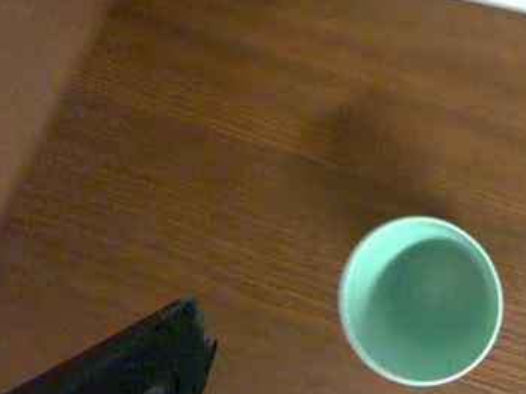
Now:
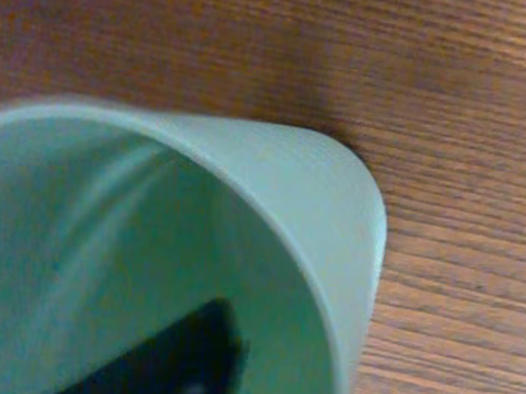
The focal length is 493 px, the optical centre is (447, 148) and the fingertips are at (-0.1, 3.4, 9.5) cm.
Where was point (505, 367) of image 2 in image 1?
out of view
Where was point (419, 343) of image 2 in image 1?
[494, 367]
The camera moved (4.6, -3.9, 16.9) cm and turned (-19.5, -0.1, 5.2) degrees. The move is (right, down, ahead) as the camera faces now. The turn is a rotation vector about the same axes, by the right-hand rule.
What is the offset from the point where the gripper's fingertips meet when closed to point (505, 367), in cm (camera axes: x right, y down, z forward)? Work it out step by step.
Same point in image 1: out of view, so can't triangulate
Depth ~ 15.5 cm
Right of the camera = (x - centre x) * depth / focal length = (505 - 447) * 15.5 / 493 = 1.8 cm
Down from the camera = (y - centre y) * depth / focal length = (367 - 148) * 15.5 / 493 = 6.9 cm
Offset = (right, down, depth) - fingertips = (1.8, 6.9, 15.5) - (-0.1, 3.4, 9.5) = (1.9, 3.5, 6.0) cm
Between the fingers? no
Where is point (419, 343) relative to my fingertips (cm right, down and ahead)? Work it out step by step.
Same point in image 1: (494, 367)
Lens distortion: small
With the camera's turn undone = (494, 367) rotated by (19.5, 0.1, -5.2) degrees = (502, 182)
Shift in y = 182 - 343 = -161 px
Pixels from centre = 182 - 148 = 34 px
Depth = (focal length * move down - pixels from centre * move ahead) / shift = (493 * (-3.9) - 34 * 16.9) / (-161) = (-1922.7 - 574.6) / (-161) = -2497.3 / (-161) = 15.5 cm
Right of the camera = (x - centre x) * depth / focal length = (419 - 447) * 15.5 / 493 = -0.9 cm
Down from the camera = (y - centre y) * depth / focal length = (343 - 148) * 15.5 / 493 = 6.1 cm
Offset = (right, down, depth) - fingertips = (-0.9, 6.1, 15.5) - (-0.1, 3.4, 9.5) = (-0.8, 2.7, 6.0) cm
Between the fingers? no
